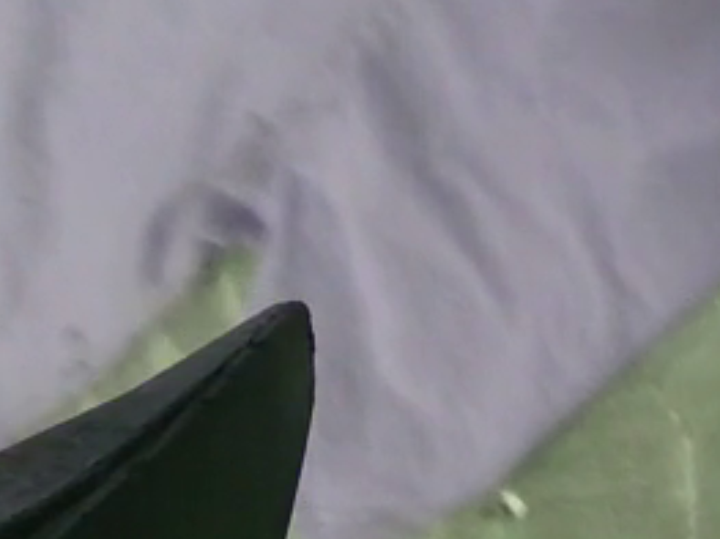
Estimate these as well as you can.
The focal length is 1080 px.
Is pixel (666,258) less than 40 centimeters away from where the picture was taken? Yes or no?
Yes

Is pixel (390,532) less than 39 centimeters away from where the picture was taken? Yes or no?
Yes

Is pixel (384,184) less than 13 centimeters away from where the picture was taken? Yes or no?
No

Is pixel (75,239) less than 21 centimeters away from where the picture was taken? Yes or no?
No

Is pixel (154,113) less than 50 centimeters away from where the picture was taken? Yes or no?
Yes

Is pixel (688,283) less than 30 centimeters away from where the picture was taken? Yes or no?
Yes

